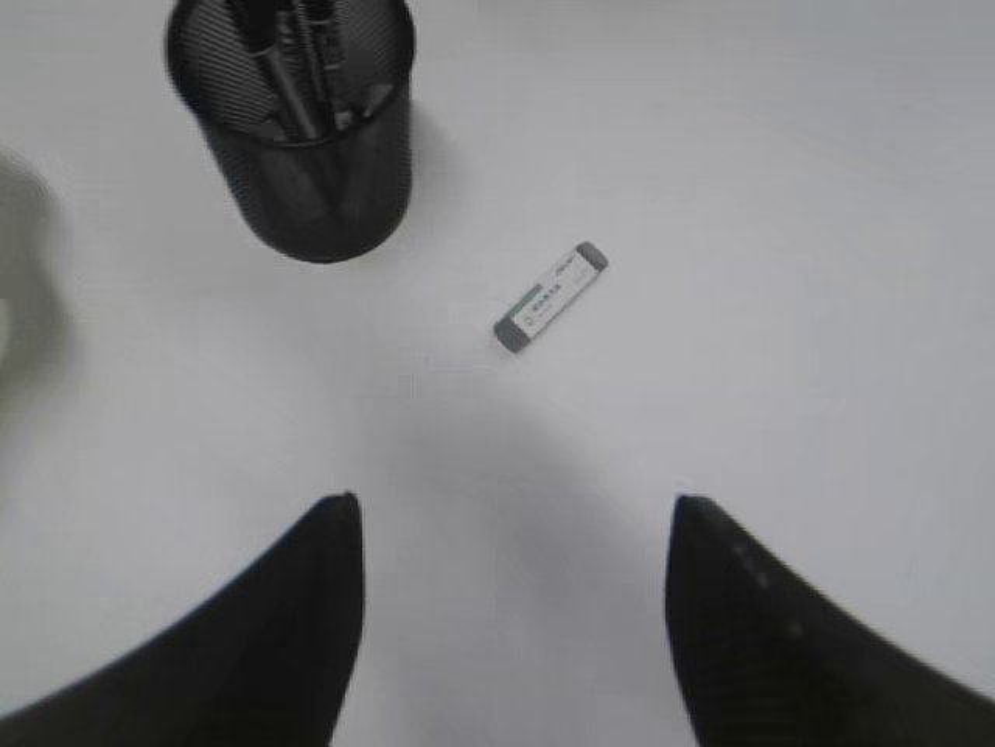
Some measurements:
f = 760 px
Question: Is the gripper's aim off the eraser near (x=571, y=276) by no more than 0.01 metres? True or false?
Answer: False

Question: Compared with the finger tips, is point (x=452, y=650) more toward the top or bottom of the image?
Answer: Bottom

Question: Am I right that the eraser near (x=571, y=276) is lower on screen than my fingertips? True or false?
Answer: False

